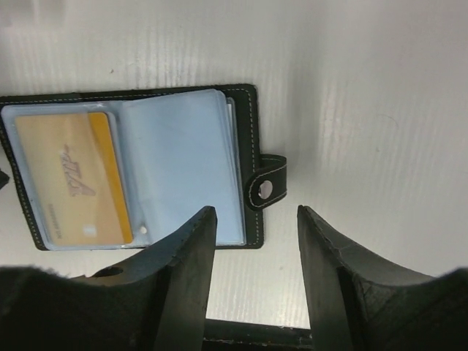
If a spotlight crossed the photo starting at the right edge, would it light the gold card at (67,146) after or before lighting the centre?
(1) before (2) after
(2)
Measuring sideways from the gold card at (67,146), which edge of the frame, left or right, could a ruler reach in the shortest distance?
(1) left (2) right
(1)
